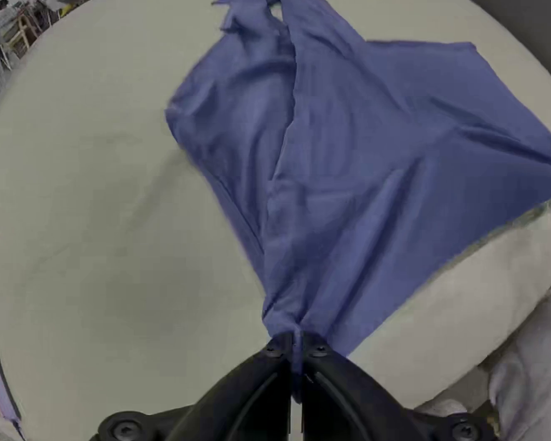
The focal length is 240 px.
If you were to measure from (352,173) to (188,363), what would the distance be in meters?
0.188

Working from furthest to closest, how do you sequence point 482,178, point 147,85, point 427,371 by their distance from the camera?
point 147,85, point 427,371, point 482,178

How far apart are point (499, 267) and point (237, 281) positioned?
269 mm

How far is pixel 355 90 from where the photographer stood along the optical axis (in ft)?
0.496

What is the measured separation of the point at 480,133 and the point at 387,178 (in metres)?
0.102

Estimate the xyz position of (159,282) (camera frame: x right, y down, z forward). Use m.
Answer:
(-0.098, 0.051, 0.181)

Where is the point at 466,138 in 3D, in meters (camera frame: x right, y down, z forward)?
(0.146, -0.066, 0.137)

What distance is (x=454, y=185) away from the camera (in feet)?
0.440

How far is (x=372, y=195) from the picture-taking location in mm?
138

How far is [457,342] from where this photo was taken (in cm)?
16.4

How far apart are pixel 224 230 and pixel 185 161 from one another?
81 mm

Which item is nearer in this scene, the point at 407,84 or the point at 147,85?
the point at 407,84

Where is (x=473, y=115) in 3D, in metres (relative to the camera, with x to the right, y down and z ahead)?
(0.157, -0.088, 0.135)

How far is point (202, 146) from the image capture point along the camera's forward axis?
0.531 ft

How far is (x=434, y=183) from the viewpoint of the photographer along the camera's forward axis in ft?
0.444

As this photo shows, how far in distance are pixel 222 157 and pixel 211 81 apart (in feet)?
0.214

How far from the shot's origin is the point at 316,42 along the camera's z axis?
0.518 feet

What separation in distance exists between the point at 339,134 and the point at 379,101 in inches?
1.75

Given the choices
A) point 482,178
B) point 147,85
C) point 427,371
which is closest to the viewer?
point 482,178

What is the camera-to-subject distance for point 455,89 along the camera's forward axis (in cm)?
14.1

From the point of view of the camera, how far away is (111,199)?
0.676 ft

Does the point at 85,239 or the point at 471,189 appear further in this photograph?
the point at 85,239
